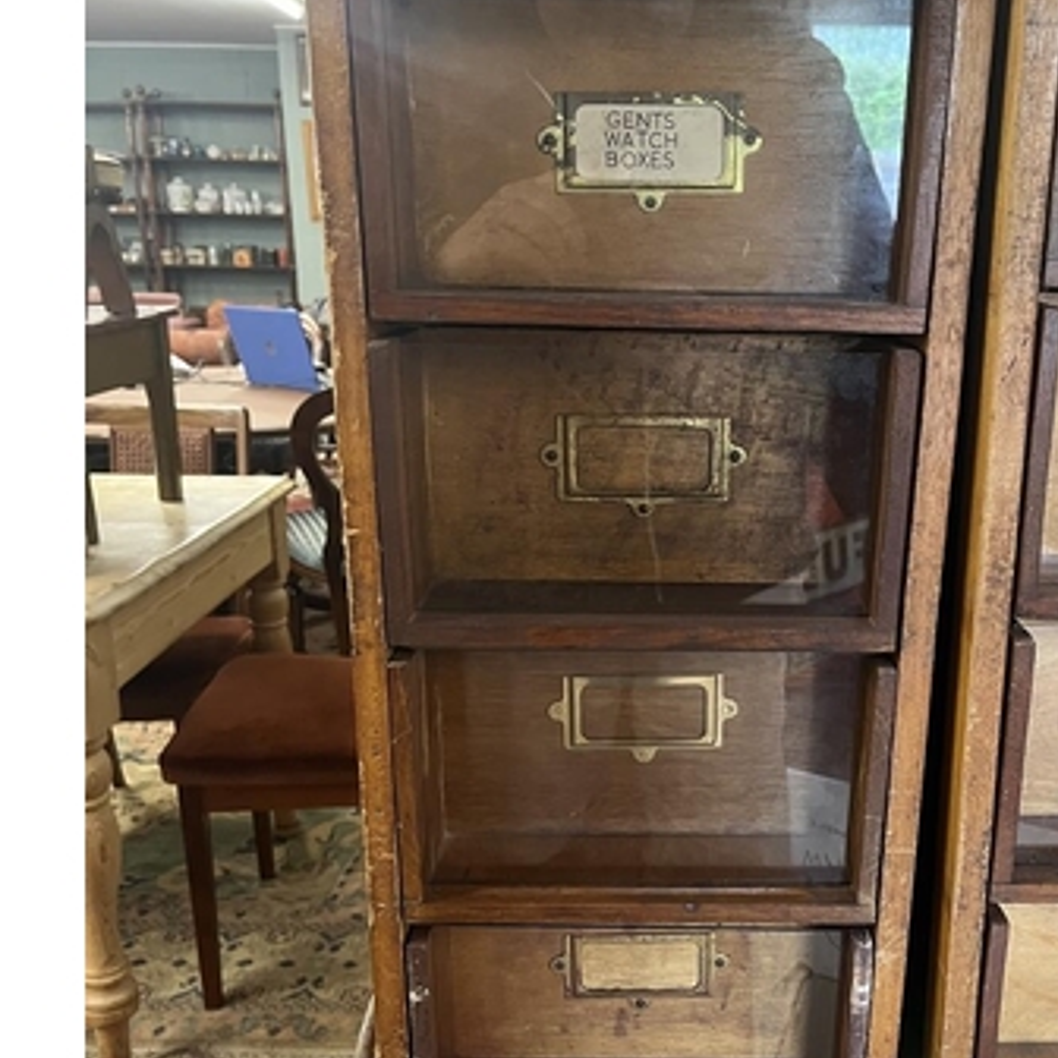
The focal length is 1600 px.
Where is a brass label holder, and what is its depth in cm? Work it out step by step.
Position in the image: (650, 143)
Edge pixels: (536, 143), (760, 143)
Span in the image = 760 - 536 = 224 px
True span ≈ 10.2 cm
Distance = focal length * true span / span in the image = 1600 * 10.2 / 224 = 72.9 cm
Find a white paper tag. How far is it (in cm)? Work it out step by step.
Position in the image: (650, 143)
Edge pixels: (574, 143), (725, 146)
Span in the image = sqrt((725 - 574)^2 + (146 - 143)^2) = 151 px
True span ≈ 6.9 cm
Distance = focal length * true span / span in the image = 1600 * 6.9 / 151 = 73.1 cm
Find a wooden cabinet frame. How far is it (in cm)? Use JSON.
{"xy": [1006, 407], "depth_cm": 72.4}
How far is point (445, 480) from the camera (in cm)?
79.0
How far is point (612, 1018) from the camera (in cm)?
86.6
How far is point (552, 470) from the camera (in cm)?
78.8
